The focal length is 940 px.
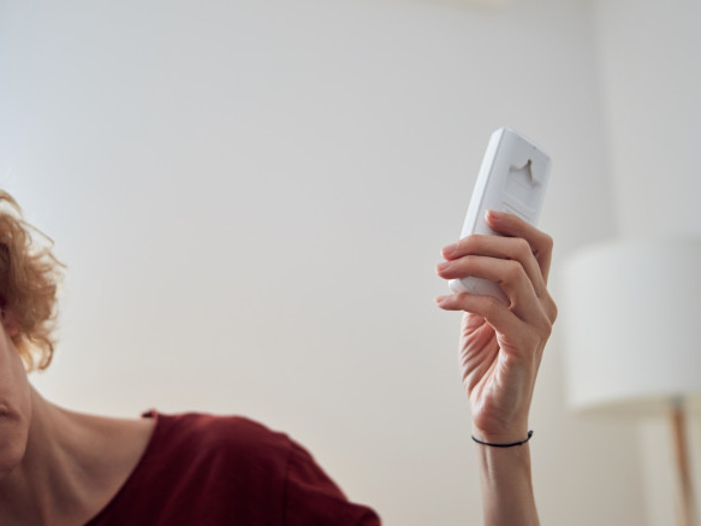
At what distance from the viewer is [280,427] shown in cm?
205

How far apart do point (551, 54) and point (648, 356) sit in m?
1.07

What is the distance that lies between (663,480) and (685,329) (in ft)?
2.06

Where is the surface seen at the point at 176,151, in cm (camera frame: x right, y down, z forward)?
(-40, -26, 215)

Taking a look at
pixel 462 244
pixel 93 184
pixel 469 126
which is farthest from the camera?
pixel 469 126

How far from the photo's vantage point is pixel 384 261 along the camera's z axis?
2.25 metres

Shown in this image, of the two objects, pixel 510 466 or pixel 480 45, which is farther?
pixel 480 45

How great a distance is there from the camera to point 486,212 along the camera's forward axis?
3.13ft

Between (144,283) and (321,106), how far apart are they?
63cm

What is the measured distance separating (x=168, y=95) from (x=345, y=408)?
83cm

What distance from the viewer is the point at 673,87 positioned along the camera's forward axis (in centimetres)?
237

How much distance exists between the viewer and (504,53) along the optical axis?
255 centimetres

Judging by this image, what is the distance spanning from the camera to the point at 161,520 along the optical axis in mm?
1120

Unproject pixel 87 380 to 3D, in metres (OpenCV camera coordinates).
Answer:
(-0.54, 0.24, 1.93)

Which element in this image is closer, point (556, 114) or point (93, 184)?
point (93, 184)

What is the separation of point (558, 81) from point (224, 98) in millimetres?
951

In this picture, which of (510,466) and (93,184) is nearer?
(510,466)

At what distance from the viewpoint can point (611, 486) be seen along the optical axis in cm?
231

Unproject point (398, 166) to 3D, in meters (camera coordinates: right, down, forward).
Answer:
(0.12, -0.24, 2.33)

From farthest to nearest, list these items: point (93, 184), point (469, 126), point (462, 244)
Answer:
1. point (469, 126)
2. point (93, 184)
3. point (462, 244)

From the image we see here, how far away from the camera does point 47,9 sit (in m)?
2.13

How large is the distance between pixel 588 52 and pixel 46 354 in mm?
1882

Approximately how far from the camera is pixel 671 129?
2371mm
